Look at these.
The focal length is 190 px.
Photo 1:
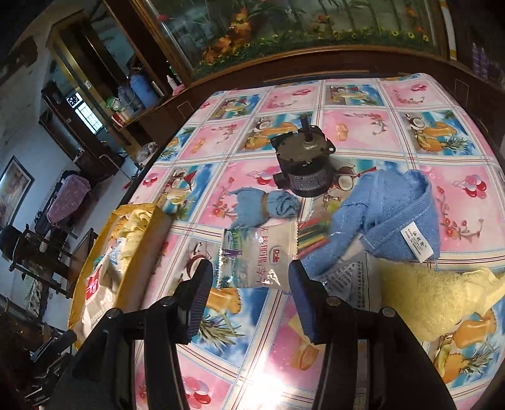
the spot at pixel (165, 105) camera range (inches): 49
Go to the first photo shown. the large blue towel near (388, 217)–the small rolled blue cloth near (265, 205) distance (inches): 5
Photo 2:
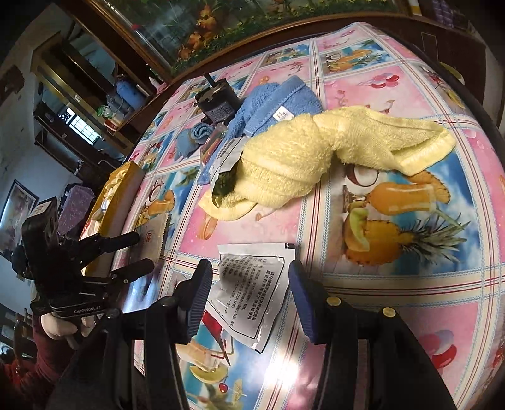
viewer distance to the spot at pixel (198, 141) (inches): 11
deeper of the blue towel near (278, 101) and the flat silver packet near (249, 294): blue towel
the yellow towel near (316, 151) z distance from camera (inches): 5
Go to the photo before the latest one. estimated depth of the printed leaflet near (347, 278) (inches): 5
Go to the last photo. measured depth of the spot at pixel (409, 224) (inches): 4
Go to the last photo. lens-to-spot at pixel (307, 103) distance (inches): 7
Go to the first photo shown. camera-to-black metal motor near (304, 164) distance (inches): 7
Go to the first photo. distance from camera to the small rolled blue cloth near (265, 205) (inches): 8
